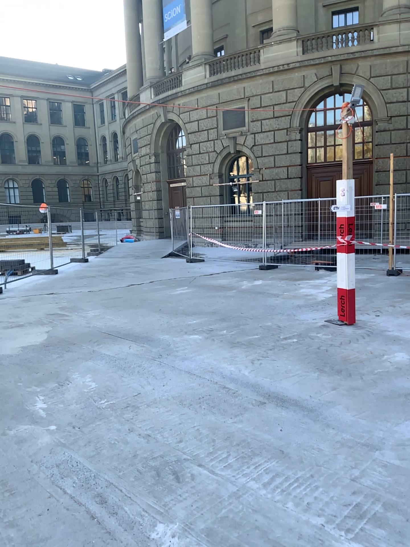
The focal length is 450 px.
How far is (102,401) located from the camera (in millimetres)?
3881

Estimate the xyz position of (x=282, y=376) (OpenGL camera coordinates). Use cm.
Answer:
(76, -105, -441)

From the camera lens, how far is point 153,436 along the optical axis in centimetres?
328

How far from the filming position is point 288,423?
3.43 meters

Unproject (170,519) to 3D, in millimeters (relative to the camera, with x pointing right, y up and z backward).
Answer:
(-174, -1316, -2375)

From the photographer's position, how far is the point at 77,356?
4.97m

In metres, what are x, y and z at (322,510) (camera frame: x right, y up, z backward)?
(0.63, -1.30, -2.43)

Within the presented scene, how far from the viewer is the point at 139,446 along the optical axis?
313cm

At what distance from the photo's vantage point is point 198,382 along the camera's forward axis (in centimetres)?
430

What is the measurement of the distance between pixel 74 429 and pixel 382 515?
215 cm

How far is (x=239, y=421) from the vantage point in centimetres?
349

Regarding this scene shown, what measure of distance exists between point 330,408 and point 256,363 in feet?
3.96

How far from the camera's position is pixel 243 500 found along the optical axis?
253 centimetres

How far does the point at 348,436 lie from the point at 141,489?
151 cm

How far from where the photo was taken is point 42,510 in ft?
8.09
